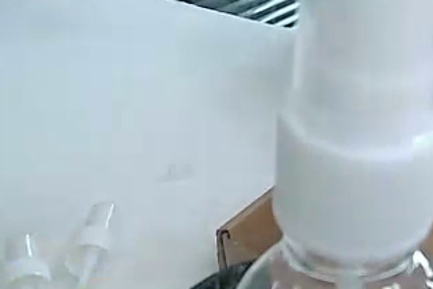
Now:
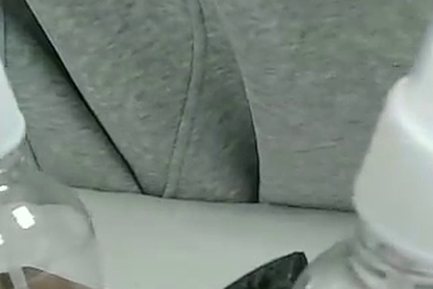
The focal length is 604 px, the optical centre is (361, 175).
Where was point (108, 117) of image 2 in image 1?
hidden
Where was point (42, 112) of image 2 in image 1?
out of view
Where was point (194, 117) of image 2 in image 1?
out of view
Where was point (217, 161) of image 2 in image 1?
out of view
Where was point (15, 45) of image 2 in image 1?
out of view
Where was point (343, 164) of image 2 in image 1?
out of view
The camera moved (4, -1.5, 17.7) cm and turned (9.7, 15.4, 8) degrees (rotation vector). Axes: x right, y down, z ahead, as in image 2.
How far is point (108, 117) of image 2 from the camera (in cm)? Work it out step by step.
Match in image 1: hidden, so can't triangulate
Estimated depth ≈ 32.3 cm
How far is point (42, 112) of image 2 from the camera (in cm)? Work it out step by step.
Match in image 1: out of view, so can't triangulate
Estimated depth ≈ 33.1 cm
